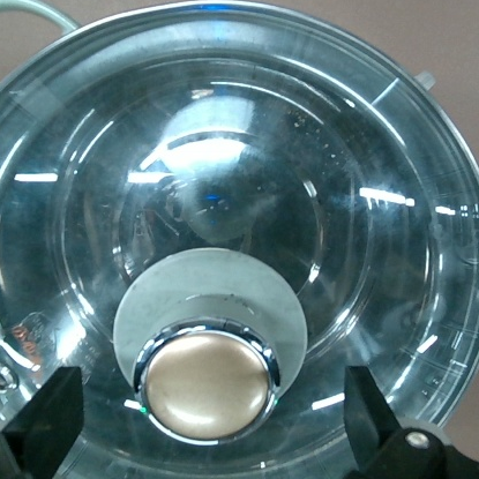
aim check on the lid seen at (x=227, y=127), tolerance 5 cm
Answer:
No
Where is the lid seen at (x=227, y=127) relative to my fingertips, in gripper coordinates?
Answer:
0.4 cm right, 9.4 cm up and 3.9 cm forward
